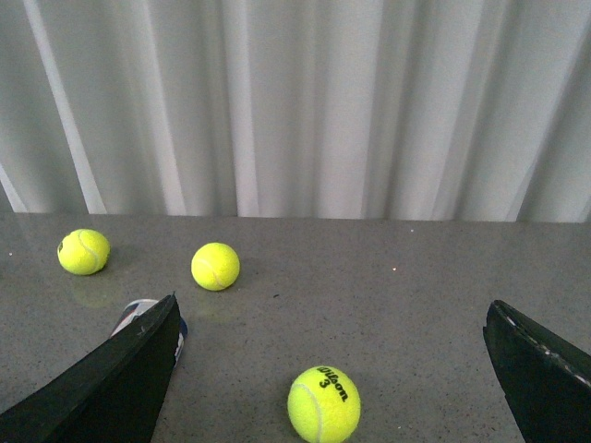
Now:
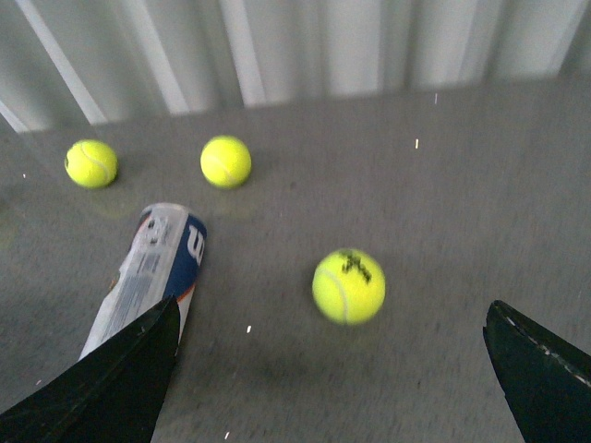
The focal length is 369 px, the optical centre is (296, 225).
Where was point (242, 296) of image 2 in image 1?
[213, 406]
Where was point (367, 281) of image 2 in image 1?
[343, 401]
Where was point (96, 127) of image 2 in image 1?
[94, 217]
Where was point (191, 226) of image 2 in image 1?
hidden
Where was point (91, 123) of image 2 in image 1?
[91, 212]
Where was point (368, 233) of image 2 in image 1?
[346, 352]
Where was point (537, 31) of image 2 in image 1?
[497, 186]
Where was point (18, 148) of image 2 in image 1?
[11, 226]
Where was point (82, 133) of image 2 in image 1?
[79, 221]
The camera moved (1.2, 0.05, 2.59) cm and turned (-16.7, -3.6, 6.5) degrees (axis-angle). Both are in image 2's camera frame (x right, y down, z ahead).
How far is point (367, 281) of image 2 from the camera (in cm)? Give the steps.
Same point in image 1: (343, 401)
Lens distortion: small
With the camera's turn undone = (343, 401) rotated by (16.7, 3.6, -6.5) degrees = (374, 276)
Parallax in x = 374 − 367 = 7 px, too small to triangulate
Estimated depth ≈ 31.1 cm
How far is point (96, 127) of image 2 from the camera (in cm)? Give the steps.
Same point in image 1: (94, 217)
Lens distortion: small
With the camera's turn undone = (94, 217) rotated by (16.7, 3.6, -6.5) degrees = (110, 130)
Parallax in x = 110 − 96 = 14 px
Pixels from centre = 110 − 296 = -186 px
Depth = (focal length × move right − pixels from centre × move ahead) ÷ parallax = (369 × 1.2 − (-186) × 2.59) ÷ 14 = (442.8 − (-481.74)) ÷ 14 = 924.54 ÷ 14 = 66.0 cm
